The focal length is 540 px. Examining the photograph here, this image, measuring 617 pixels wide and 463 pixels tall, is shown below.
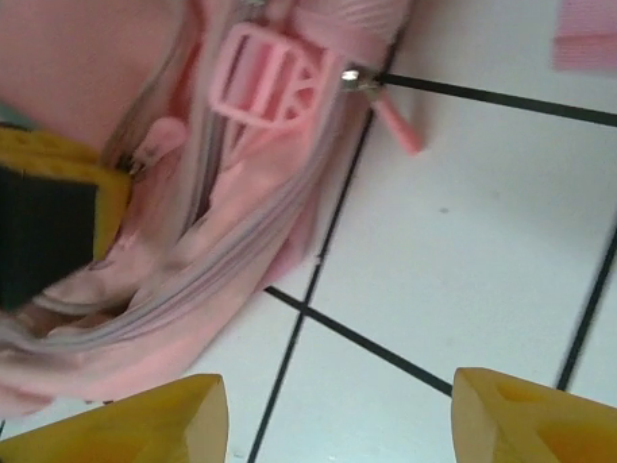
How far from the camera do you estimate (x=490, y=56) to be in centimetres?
18.4

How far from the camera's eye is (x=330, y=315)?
0.214 m

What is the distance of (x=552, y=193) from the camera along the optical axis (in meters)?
0.167

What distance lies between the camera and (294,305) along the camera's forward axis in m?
0.225

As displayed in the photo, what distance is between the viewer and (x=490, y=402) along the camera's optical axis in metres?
0.076

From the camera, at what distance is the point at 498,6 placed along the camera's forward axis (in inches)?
7.25

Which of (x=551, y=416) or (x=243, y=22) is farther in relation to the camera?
(x=243, y=22)

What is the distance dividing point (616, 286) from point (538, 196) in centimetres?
3.6

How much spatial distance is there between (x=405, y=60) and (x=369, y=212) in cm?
6.2

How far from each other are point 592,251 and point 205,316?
14.6 centimetres

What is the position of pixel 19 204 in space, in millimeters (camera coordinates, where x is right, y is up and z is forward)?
(-98, 9, 182)

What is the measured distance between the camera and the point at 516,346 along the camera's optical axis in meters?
0.169

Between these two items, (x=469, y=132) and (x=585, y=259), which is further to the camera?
(x=469, y=132)

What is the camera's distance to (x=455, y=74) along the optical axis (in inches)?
7.57

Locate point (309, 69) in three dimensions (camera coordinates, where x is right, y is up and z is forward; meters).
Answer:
(0.001, 0.055, 0.178)

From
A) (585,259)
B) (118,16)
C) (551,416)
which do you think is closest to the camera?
(551,416)

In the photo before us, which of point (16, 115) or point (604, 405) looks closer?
point (604, 405)

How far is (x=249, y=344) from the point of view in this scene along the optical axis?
23.8 centimetres

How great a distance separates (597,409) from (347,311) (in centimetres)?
13.9

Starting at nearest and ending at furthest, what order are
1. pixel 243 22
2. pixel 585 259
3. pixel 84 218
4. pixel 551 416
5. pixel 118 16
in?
pixel 551 416 < pixel 585 259 < pixel 243 22 < pixel 84 218 < pixel 118 16

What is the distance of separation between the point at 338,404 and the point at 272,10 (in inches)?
5.79

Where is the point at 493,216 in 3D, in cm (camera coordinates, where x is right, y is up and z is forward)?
(6.2, 0.5, 17.8)

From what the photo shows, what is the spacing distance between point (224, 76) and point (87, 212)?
3.09 inches
